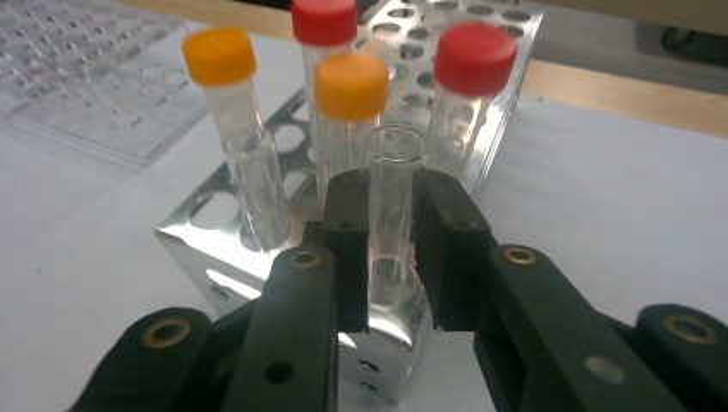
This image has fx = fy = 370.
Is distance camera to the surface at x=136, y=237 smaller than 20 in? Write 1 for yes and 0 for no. 1
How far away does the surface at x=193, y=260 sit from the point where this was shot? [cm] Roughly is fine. 14
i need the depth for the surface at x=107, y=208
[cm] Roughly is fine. 24
